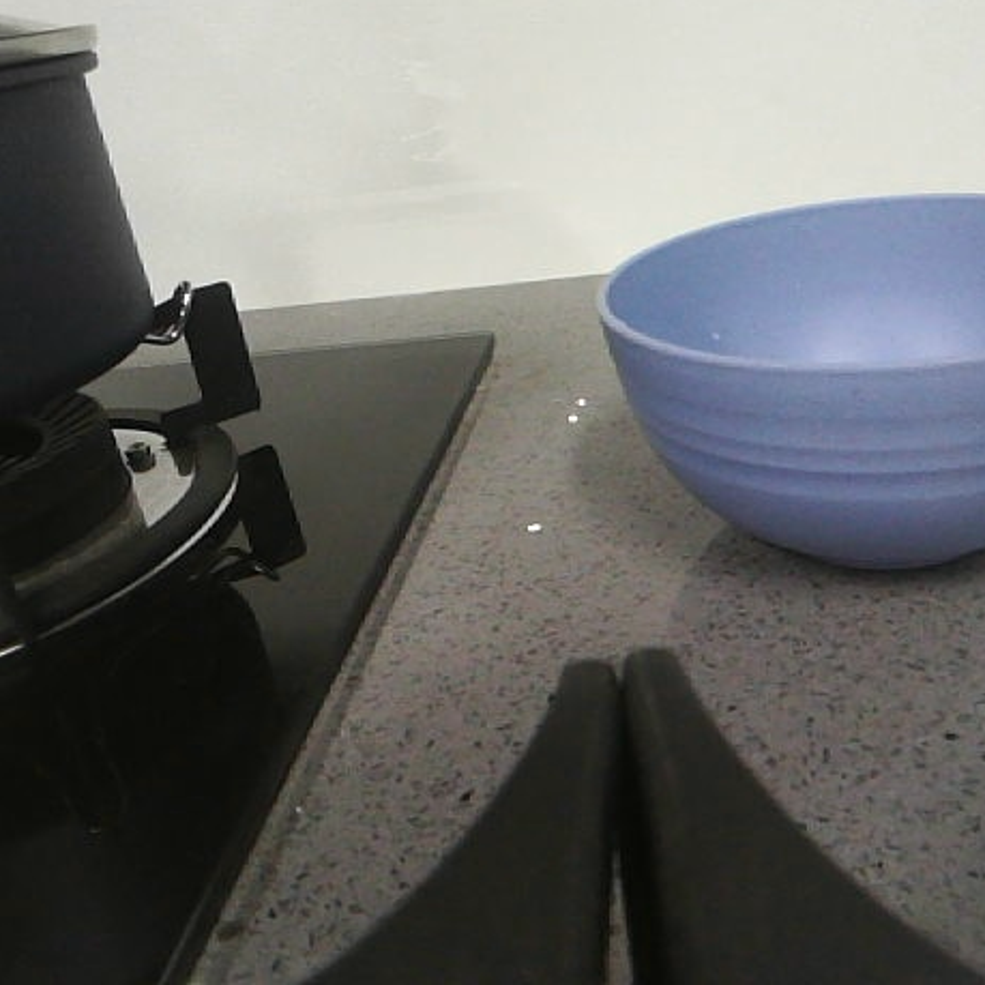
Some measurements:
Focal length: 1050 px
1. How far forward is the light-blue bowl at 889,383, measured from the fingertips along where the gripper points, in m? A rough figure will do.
About 0.10 metres, forward only.
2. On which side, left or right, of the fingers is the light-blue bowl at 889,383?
Looks like right.
